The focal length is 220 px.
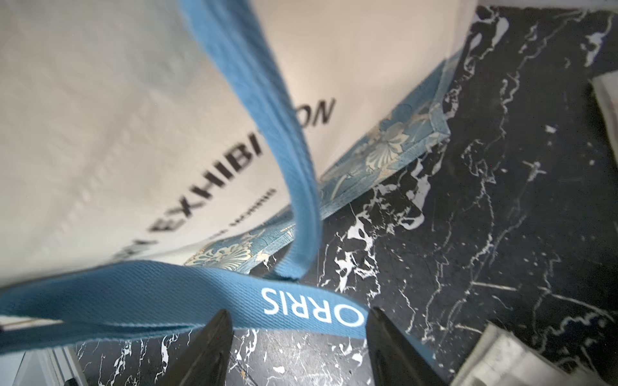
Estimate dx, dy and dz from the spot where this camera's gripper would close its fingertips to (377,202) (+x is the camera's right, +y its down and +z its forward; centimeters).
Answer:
(7.8, -4.4, 12.5)

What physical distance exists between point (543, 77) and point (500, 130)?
1.99 inches

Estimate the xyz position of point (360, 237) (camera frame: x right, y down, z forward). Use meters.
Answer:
(0.062, 0.040, 0.222)

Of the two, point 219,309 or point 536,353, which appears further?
point 536,353

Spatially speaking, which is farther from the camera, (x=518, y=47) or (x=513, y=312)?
(x=518, y=47)

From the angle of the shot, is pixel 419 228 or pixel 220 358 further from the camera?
pixel 419 228

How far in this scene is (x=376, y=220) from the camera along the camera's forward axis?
218 millimetres

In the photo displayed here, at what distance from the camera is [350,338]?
0.693 feet

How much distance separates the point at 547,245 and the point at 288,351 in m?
0.246

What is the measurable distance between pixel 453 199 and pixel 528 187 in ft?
0.168

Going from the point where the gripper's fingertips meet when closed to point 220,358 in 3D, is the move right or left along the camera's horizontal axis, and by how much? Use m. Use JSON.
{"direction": "left", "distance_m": 0.030}

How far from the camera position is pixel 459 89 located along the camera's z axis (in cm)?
20.6

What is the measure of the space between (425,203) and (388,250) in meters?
0.054

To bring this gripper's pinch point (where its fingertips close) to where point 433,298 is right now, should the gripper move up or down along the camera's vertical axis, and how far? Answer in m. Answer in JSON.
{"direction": "down", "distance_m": 0.033}

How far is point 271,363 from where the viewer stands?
0.790ft

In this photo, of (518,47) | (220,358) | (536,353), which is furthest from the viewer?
(518,47)

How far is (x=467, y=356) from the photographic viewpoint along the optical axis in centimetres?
17.2

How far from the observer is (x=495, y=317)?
0.554 ft

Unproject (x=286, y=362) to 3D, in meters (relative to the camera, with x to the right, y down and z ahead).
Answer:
(-0.014, 0.168, 0.234)

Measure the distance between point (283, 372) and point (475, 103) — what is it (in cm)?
31.6

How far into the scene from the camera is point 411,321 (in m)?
0.192

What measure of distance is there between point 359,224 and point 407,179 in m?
0.063

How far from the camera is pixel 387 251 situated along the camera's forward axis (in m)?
0.210

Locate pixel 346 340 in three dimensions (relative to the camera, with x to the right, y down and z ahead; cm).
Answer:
(4.5, 13.3, 21.3)

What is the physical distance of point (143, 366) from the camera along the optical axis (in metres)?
0.324

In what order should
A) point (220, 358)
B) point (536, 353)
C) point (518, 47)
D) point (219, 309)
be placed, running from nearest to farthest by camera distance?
point (220, 358), point (219, 309), point (536, 353), point (518, 47)

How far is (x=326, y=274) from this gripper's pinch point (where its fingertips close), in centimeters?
14.0
